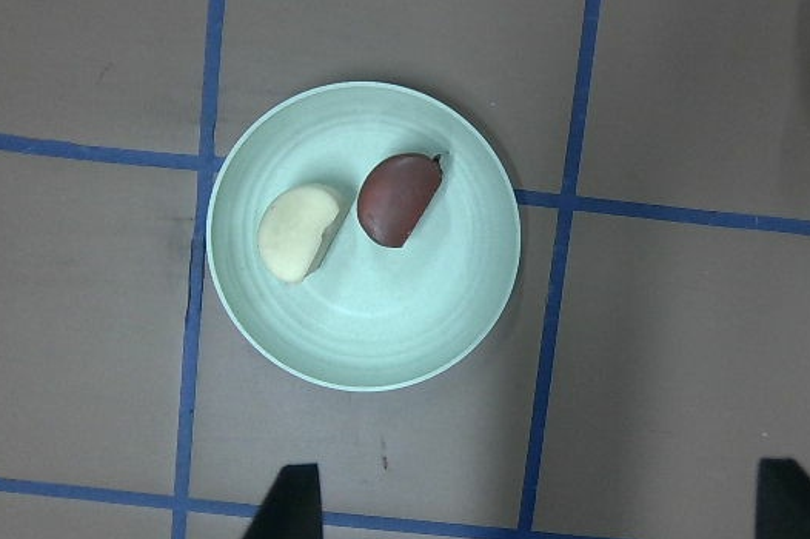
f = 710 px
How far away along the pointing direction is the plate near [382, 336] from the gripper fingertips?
31.8 cm
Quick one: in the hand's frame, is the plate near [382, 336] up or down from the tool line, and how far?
down: 5.3 cm
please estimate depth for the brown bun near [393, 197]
43.6 cm
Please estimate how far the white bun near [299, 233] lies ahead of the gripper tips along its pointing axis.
28.0 cm
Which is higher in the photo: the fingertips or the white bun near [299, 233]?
the white bun near [299, 233]
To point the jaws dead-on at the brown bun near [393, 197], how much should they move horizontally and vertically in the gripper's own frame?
left: 6.5 cm, up: 4.3 cm
